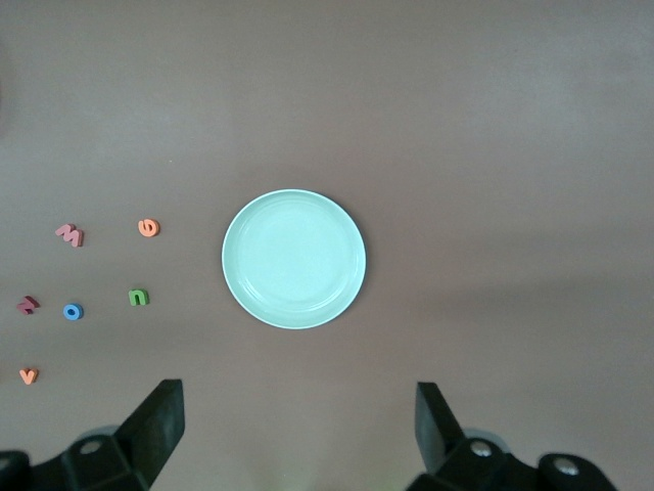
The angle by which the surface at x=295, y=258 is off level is 0°.
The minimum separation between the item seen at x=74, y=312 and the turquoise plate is 23.6 cm.
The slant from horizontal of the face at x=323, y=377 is 0°.
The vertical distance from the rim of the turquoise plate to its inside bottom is 1.7 cm.
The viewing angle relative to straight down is 12°.
